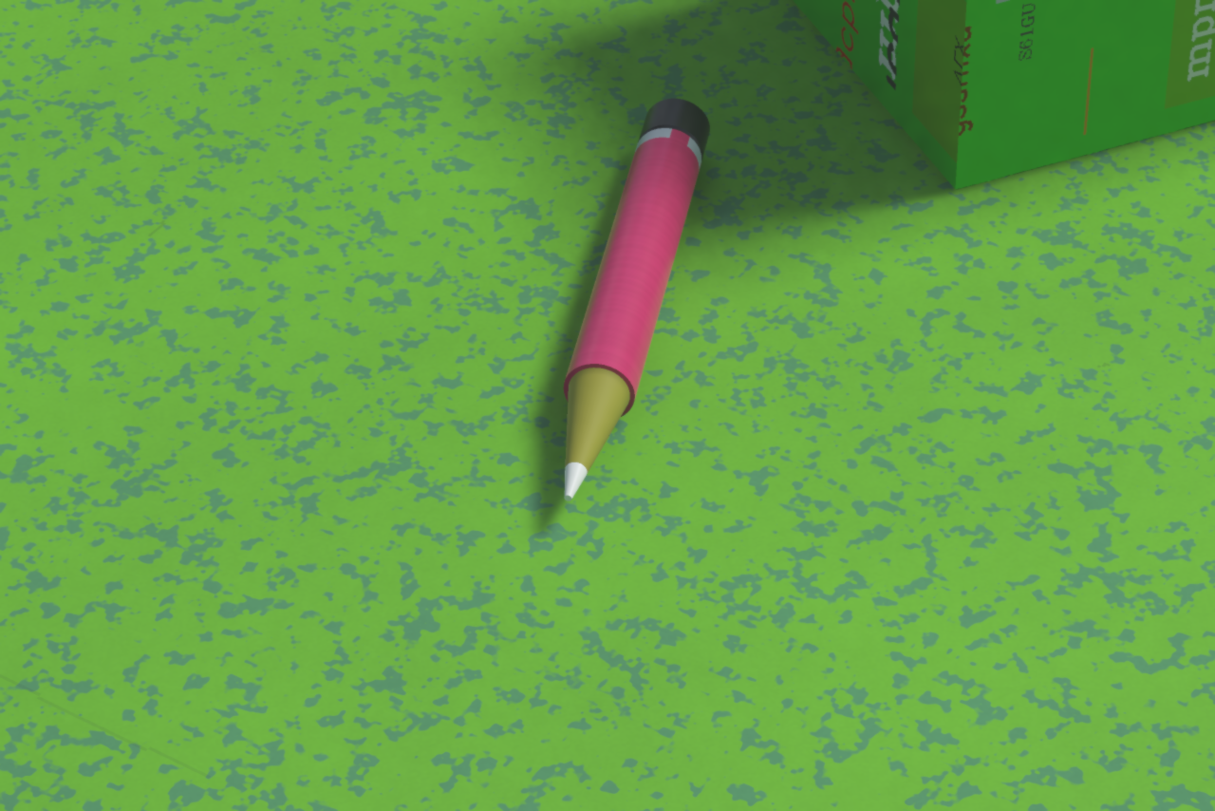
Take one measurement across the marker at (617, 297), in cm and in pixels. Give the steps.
True span ≈ 1.1 cm
Endpoints: (592, 290), (658, 310)
Span in the image = √((658 - 592)² + (310 - 290)²) = 69 px
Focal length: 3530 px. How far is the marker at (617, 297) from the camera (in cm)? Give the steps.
Depth = focal length · true span / span in the image = 3530 · 1.1 / 69 = 56.3 cm
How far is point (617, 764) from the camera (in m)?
0.497
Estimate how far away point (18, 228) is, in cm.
59.7
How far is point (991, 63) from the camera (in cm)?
58.7
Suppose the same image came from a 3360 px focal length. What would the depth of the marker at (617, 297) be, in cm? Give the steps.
Depth = focal length · true span / span in the image = 3360 · 1.1 / 69 = 53.6 cm
